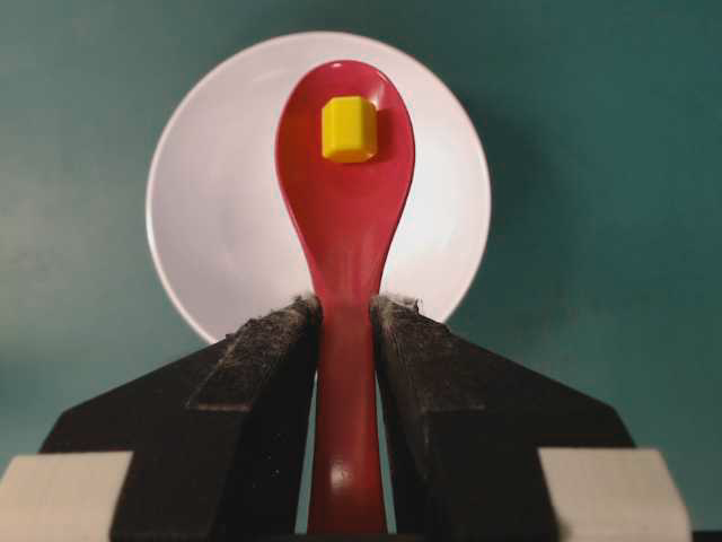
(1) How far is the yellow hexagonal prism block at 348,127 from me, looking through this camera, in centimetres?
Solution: About 15.3 cm.
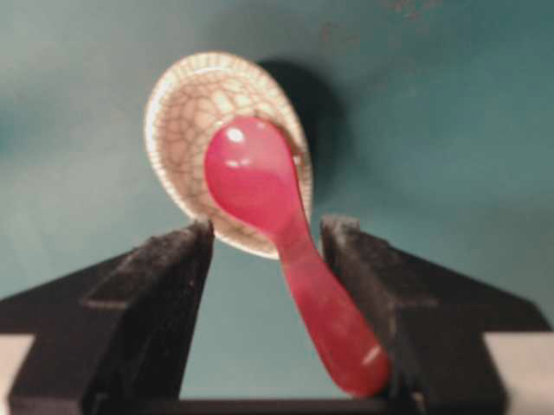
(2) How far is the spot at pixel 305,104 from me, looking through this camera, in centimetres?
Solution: About 24.1 cm.
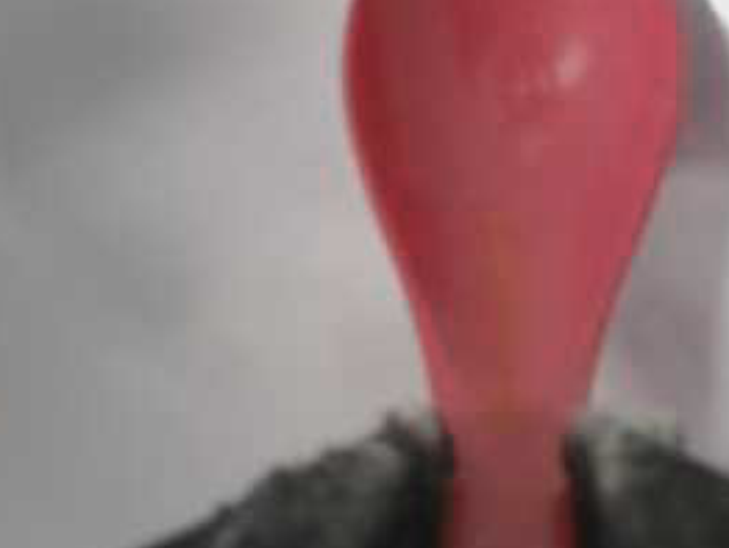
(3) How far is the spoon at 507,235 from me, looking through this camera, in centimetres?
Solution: About 17.8 cm.
